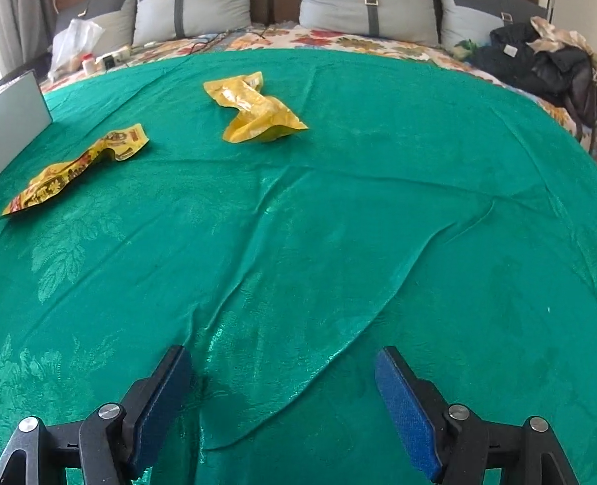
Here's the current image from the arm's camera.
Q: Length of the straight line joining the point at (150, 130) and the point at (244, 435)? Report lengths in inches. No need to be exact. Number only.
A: 11
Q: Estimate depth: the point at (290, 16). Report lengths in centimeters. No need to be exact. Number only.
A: 105
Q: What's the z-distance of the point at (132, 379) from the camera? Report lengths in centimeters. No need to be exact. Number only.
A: 11
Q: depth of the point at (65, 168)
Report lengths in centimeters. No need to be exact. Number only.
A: 20
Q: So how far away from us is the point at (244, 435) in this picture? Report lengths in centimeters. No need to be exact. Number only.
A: 10
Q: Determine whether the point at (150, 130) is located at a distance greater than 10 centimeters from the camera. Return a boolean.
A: True
